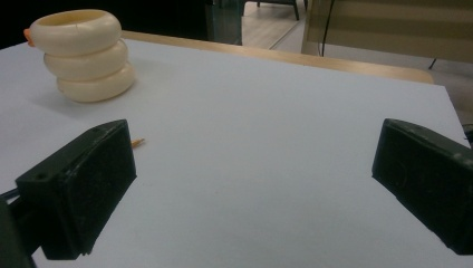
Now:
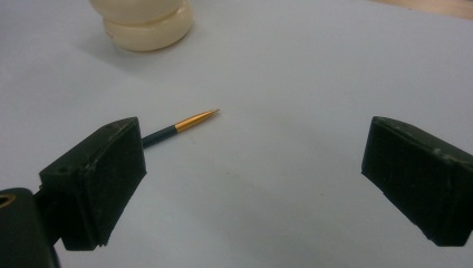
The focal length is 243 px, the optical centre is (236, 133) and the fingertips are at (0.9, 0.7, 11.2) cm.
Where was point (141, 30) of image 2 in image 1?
[88, 85]
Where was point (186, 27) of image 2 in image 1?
[128, 83]
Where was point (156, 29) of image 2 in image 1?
[101, 84]
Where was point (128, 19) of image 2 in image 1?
[76, 76]
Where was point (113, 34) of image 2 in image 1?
[64, 89]
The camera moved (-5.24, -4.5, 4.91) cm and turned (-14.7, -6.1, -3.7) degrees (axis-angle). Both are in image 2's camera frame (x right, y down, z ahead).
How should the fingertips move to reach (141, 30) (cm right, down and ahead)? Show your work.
Same point in image 1: (88, 85)
Lens distortion: small
With the camera's turn undone = (88, 85) rotated by (14.7, 6.1, 3.7) degrees = (115, 11)
Disparity in x = 115 - 141 = -26 px
Pixels from centre = 115 - 236 = -121 px
Depth = (focal length × move right - pixels from centre × move ahead) / disparity = (243 × (-5.24) - (-121) × 4.91) / (-26) = (-1273.32 - (-594.11)) / (-26) = -679.21 / (-26) = 26.1 cm
Right of the camera = (x - centre x) × depth / focal length = (141 - 236) × 26.1 / 243 = -10.2 cm
Down from the camera = (y - centre y) × depth / focal length = (30 - 133) × 26.1 / 243 = -11.1 cm
Offset = (right, down, depth) - fingertips = (-10.2, -11.1, 26.1) - (0.9, 0.7, 11.2) = (-11.1, -11.8, 14.9) cm
Would closing now pinch that exact spot? no
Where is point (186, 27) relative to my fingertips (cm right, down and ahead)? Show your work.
Same point in image 1: (128, 83)
Lens distortion: small
With the camera's turn undone = (128, 83) rotated by (14.7, 6.1, 3.7) degrees = (155, 10)
Disparity in x = 155 - 186 = -31 px
Pixels from centre = 155 - 236 = -81 px
Depth = (focal length × move right - pixels from centre × move ahead) / disparity = (243 × (-5.24) - (-81) × 4.91) / (-31) = (-1273.32 - (-397.71)) / (-31) = -875.61 / (-31) = 28.2 cm
Right of the camera ≈ -5.7 cm
Down from the camera ≈ -12.4 cm
Offset = (right, down, depth) - fingertips = (-5.7, -12.4, 28.2) - (0.9, 0.7, 11.2) = (-6.6, -13.1, 17.0) cm
Would closing now pinch that exact spot? no
